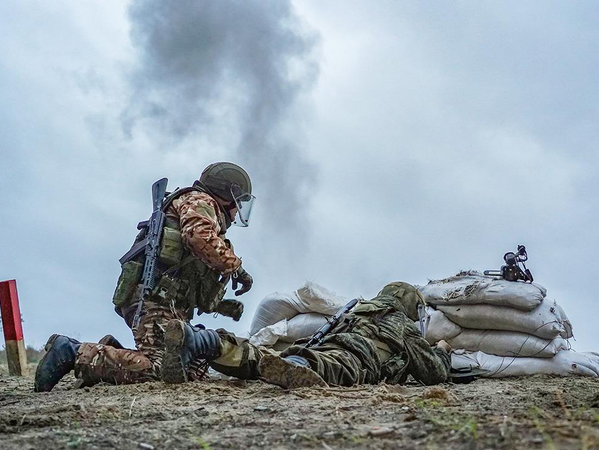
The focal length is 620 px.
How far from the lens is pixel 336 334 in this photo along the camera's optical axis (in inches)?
148

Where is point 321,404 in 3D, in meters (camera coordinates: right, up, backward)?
(0.09, -0.75, -2.61)

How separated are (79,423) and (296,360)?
4.08 ft

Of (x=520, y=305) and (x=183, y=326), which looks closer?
(x=183, y=326)

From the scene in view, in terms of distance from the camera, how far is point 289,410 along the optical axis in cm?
245

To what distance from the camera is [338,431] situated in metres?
1.88

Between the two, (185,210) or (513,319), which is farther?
(513,319)

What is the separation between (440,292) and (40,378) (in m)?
3.41

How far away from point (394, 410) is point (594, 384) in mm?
2744

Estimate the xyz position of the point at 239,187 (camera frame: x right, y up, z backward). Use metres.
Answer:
(-0.45, 0.28, -4.72)

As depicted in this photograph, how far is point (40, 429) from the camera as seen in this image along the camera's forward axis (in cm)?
214

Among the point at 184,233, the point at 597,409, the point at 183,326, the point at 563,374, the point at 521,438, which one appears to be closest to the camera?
the point at 521,438

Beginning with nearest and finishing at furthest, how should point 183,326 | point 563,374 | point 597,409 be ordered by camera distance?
point 597,409
point 183,326
point 563,374

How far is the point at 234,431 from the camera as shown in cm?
203

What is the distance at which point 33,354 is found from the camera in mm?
10493

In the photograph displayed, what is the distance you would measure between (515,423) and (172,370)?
2.05 metres

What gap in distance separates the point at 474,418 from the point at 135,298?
284cm

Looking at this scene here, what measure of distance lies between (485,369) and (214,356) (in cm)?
273

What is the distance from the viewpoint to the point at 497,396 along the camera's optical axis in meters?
3.02

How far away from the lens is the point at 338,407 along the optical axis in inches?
98.6

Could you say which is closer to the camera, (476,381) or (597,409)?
(597,409)

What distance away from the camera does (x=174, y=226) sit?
430cm

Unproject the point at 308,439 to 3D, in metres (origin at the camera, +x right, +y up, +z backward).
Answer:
(0.03, -0.62, -1.80)
